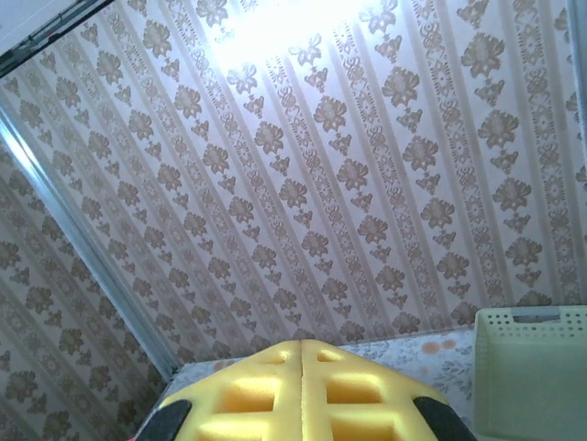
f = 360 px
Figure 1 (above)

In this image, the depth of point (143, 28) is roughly 72.4 centimetres.
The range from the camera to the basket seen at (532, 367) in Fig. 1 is 67.7 centimetres.
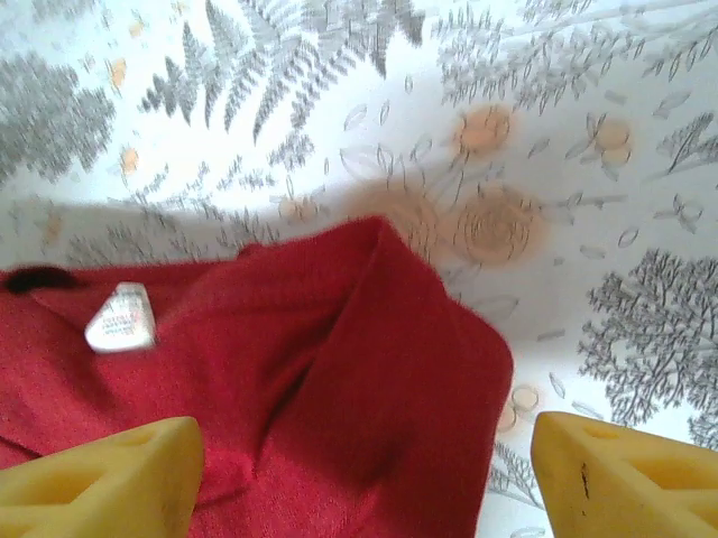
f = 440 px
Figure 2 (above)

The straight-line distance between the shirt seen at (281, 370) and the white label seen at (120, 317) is 6.1 centimetres.
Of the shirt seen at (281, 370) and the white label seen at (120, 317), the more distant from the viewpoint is the white label.
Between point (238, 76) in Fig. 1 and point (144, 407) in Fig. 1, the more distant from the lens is point (144, 407) in Fig. 1.
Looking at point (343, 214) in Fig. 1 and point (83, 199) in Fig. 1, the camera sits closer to point (343, 214) in Fig. 1.
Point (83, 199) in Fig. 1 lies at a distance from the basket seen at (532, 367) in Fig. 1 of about 112.3 centimetres.
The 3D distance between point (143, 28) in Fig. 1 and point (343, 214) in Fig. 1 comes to 56.8 centimetres.
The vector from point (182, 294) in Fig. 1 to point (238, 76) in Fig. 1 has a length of 63.3 centimetres.
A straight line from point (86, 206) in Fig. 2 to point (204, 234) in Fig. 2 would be 8.5 centimetres long.
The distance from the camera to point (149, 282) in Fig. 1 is 105.1 centimetres.
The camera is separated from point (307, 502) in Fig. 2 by 10.4 centimetres.
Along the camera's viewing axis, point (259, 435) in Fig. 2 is 11.0 centimetres out.
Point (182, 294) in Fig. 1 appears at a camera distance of 103.9 centimetres.
